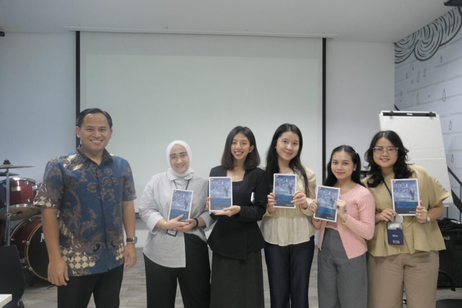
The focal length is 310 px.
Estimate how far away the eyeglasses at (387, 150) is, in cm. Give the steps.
Edges: (373, 150), (398, 150)
Actual size ≈ 15.3 cm
Apparent size = 398 - 373 = 25 px
Distance from the camera = focal length × actual size / apparent size = 310 × 15.3 / 25 = 189.7 cm
